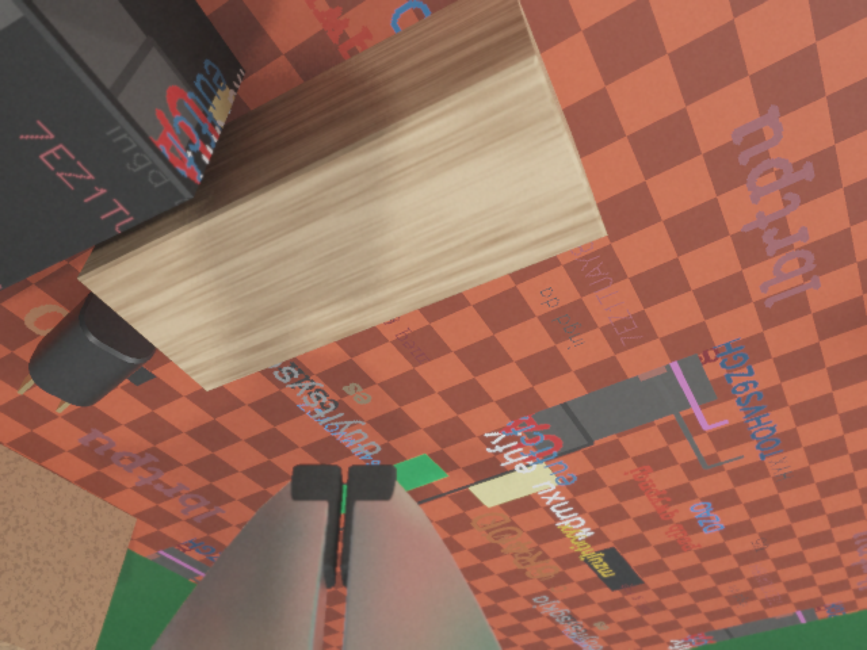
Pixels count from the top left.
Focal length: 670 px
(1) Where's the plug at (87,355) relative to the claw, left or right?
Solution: Left
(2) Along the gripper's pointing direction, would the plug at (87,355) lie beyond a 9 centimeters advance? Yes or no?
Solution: No
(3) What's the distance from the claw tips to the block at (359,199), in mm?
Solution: 52 millimeters
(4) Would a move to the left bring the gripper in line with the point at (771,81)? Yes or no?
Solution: No
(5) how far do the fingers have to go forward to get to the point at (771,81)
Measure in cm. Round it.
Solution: 9 centimeters
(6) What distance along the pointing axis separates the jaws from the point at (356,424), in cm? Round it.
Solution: 9 centimeters
